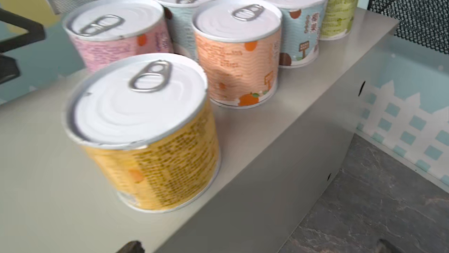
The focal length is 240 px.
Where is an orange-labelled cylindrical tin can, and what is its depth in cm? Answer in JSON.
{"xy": [236, 24], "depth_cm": 19.0}
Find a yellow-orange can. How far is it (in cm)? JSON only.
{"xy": [138, 118], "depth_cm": 12.0}
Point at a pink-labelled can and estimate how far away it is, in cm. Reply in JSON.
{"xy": [114, 29], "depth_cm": 18.4}
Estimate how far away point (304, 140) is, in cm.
24.9
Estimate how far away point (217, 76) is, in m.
0.195
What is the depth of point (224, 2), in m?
0.217
